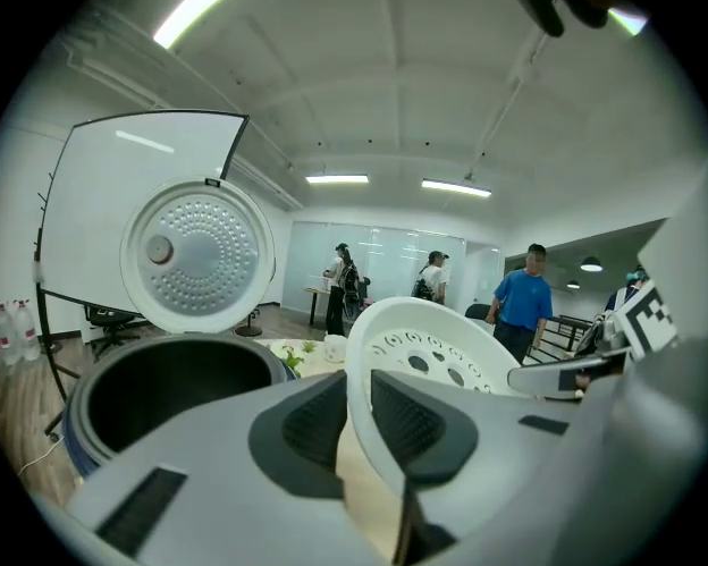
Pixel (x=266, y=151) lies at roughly 9.5 ft from the camera.
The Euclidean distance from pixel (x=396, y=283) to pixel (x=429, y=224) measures 5.2 ft.
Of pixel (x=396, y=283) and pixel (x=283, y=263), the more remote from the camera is pixel (x=283, y=263).
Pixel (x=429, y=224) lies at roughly 12.1 ft from the camera.
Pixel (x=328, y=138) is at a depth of 9.4 ft.
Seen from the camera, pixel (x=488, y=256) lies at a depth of 12.1 ft.
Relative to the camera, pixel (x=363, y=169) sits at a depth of 11.6 ft.
